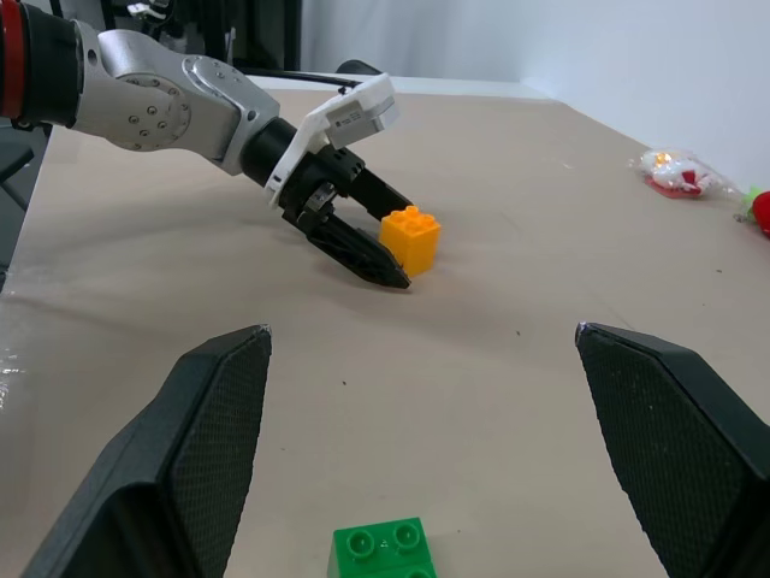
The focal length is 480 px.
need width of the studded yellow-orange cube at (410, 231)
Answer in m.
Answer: I'd put it at 0.038 m.
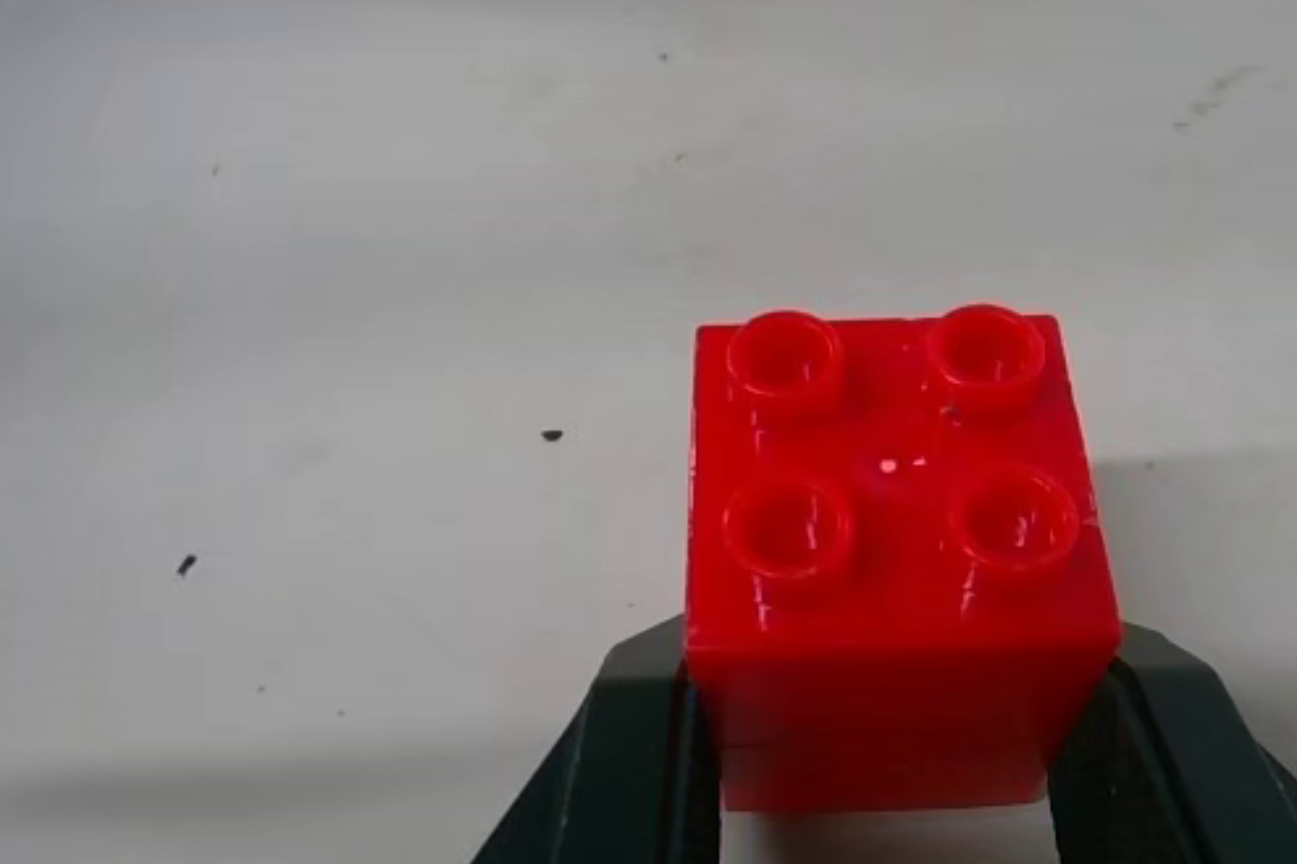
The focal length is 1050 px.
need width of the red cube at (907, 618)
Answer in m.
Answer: I'd put it at 0.030 m.
